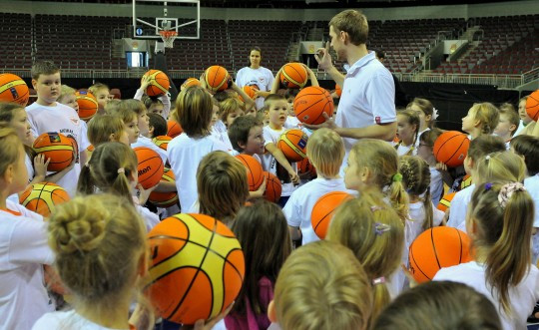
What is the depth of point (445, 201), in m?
4.084
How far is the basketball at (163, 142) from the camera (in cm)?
498.4
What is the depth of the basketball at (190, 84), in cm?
745.3
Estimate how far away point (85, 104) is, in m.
5.969
